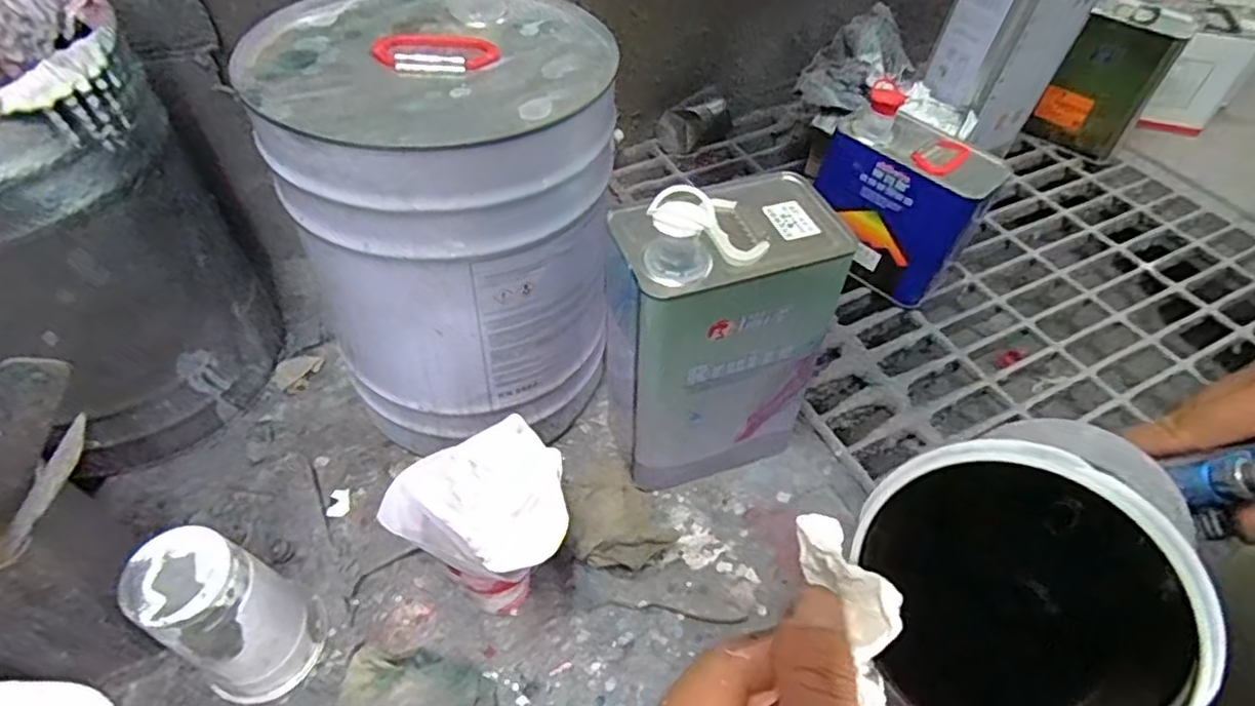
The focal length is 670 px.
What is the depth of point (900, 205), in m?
0.72
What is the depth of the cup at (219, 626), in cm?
47.4
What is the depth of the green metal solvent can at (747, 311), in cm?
57.1
